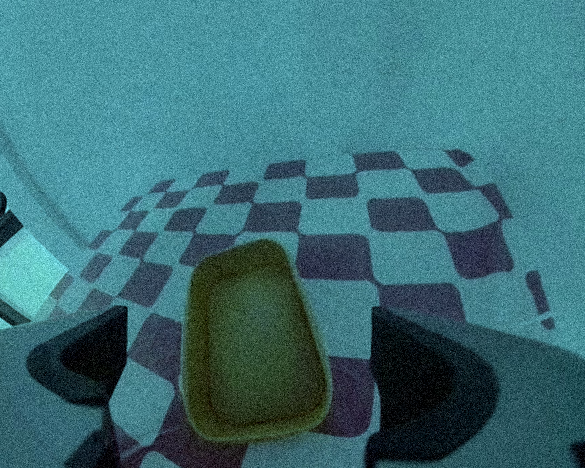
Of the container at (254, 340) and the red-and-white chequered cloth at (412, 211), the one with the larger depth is the red-and-white chequered cloth.
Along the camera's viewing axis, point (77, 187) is 38.9 centimeters out.
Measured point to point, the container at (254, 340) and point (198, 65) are 67.8 centimeters apart.
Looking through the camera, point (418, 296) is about 19.1 centimeters away.
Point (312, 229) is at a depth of 27.5 centimeters.
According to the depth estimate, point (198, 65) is 42.8 centimeters from the camera.
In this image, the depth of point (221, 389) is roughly 16.0 centimeters.
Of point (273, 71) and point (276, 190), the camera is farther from point (273, 71).
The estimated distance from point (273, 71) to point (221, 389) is 77.8 centimeters.
